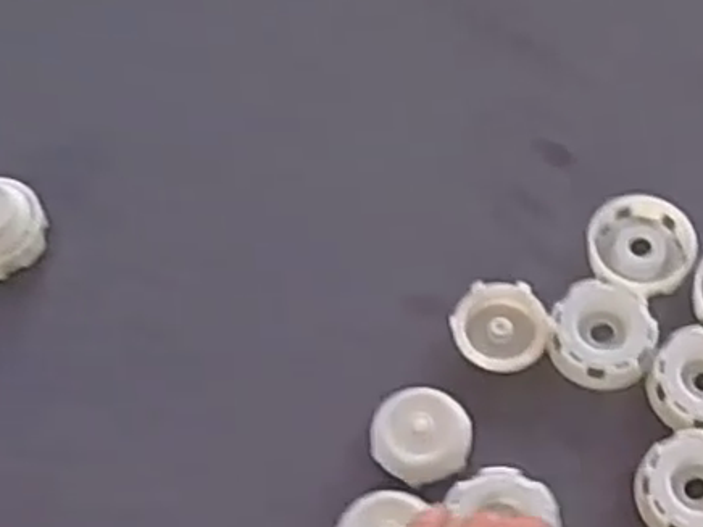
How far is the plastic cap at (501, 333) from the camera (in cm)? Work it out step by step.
Opposite edges: (449, 325), (553, 325)
Real span ≈ 6.4 cm
Span in the image = 553 − 449 = 104 px
Focal length ≈ 1030 px
Depth = focal length × real span ÷ span in the image = 1030 × 6.4 ÷ 104 = 63.4 cm
